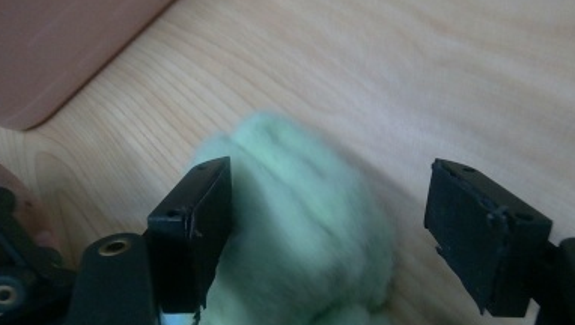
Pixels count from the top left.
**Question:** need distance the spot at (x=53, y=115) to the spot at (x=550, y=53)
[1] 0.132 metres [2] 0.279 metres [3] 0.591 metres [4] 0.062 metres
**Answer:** 2

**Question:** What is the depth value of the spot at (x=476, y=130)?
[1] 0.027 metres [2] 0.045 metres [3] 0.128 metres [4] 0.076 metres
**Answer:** 3

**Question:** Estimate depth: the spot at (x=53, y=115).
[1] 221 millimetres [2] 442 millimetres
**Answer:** 1

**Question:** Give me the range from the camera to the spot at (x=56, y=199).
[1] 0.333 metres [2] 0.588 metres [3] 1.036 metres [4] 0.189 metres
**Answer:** 4

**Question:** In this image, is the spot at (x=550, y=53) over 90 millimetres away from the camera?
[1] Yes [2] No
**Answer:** 1

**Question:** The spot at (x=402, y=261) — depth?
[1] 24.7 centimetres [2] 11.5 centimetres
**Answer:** 2

